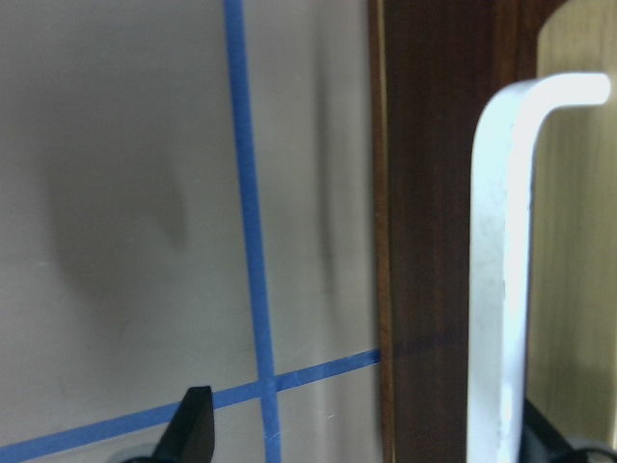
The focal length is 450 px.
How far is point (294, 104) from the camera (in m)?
0.241
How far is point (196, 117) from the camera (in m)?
0.220
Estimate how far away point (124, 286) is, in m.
0.217
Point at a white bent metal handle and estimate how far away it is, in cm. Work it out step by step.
Pixel: (513, 116)
Endpoints: (467, 412), (551, 76)
Size in pixels = sqrt((551 - 467)^2 + (412 - 76)^2) = 346 px
True size: about 9.9 cm
Depth = focal length * true size / size in pixels = 450 * 9.9 / 346 = 12.9 cm
